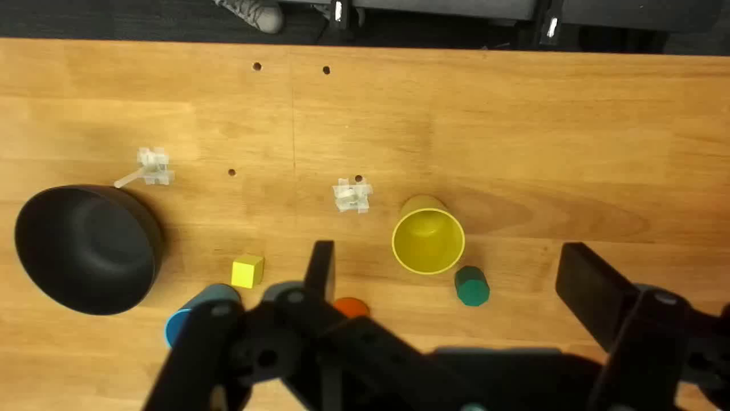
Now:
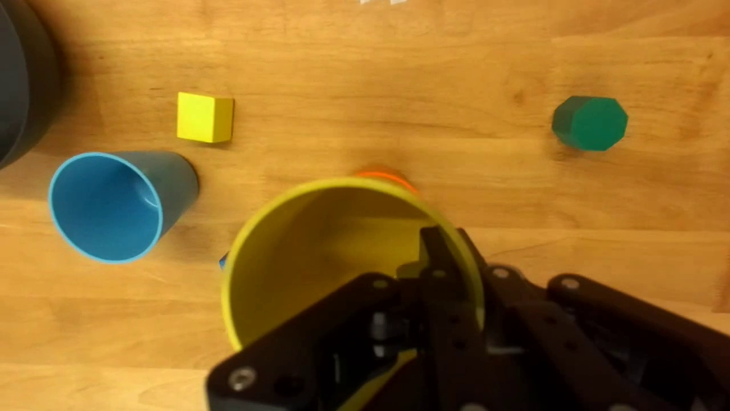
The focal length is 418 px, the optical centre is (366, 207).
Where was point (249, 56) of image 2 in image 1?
[274, 235]
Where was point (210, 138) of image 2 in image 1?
[250, 286]
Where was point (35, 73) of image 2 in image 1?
[156, 259]
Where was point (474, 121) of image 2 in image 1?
[408, 276]
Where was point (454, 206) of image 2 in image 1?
[397, 321]
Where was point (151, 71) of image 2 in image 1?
[215, 240]
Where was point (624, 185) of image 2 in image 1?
[499, 314]
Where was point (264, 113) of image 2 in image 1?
[282, 265]
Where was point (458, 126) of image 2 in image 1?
[398, 278]
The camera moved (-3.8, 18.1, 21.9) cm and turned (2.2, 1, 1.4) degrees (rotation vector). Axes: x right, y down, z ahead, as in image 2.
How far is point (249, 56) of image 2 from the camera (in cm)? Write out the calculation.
Match in image 1: (274, 235)
Lens distortion: small
Without the rotation = (274, 235) rotated by (-2.2, -1, -1.4) degrees = (267, 254)
Shift in y = 254 − 56 = 198 px
Pixels from centre = 254 − 207 = 47 px
Depth = (focal length × move down − pixels from centre × move ahead) / shift = (418 × 18.1 − 47 × 21.9) / 198 = (7565.8 − 1029.3) / 198 = 6536.5 / 198 = 33.0 cm
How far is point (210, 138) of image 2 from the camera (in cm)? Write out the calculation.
Match in image 1: (250, 286)
Lens distortion: small
Without the rotation = (250, 286) rotated by (-2.2, -1, -1.4) degrees = (243, 306)
Shift in y = 306 − 138 = 168 px
Pixels from centre = 306 − 207 = 99 px
Depth = (focal length × move down − pixels from centre × move ahead) / shift = (418 × 18.1 − 99 × 21.9) / 168 = (7565.8 − 2168.1) / 168 = 5397.7 / 168 = 32.1 cm
